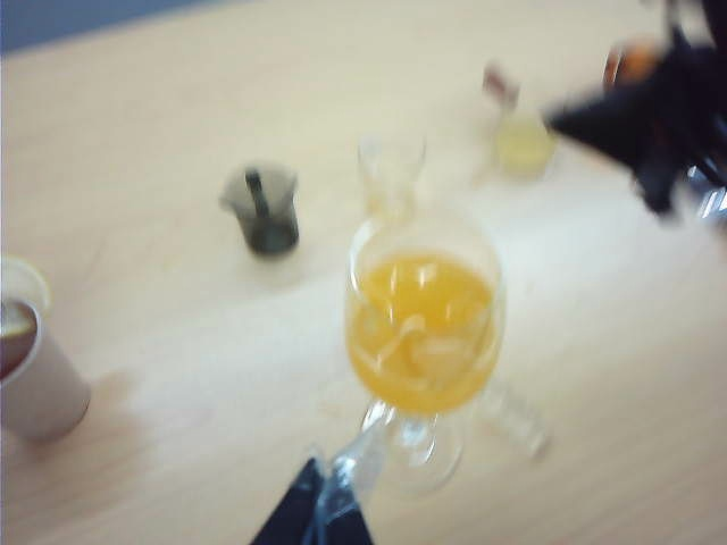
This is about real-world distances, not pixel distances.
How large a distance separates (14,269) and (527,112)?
1.675ft

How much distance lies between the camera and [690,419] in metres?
0.383

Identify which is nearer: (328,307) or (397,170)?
(328,307)

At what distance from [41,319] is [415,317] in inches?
9.94

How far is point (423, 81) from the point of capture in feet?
2.044

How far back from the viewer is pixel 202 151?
56.5 cm

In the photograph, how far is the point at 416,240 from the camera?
485 millimetres

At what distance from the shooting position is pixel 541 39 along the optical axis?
66.2 cm

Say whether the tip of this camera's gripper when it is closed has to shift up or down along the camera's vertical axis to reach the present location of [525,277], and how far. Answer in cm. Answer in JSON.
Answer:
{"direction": "up", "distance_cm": 3.5}

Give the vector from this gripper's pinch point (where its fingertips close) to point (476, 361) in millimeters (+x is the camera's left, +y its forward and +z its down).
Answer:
(-55, 134, 1)

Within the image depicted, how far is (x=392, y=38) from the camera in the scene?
67.6 centimetres

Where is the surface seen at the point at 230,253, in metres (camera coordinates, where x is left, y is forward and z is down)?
(0.134, 0.482, -0.019)

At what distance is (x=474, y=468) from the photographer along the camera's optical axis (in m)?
0.366

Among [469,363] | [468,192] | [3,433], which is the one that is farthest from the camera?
[468,192]

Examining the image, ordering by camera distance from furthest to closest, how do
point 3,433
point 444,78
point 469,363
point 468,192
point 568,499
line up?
point 444,78 → point 468,192 → point 3,433 → point 568,499 → point 469,363

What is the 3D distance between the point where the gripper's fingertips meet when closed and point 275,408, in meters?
0.313

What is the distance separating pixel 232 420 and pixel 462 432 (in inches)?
6.79

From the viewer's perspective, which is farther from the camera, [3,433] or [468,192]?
[468,192]

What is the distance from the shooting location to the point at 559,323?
43.2cm

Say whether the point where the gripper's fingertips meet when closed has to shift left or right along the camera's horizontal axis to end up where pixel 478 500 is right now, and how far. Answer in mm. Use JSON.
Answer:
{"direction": "right", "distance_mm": 81}

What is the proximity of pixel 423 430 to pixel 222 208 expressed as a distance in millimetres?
294

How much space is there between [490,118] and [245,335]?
360 millimetres

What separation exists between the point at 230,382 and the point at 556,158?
39.1 cm

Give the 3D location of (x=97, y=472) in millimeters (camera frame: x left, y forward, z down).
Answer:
(196, 369, 142)

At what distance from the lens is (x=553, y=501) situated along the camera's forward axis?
352mm

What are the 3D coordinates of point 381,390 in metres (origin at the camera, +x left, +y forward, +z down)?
(-0.004, 0.237, 0.053)
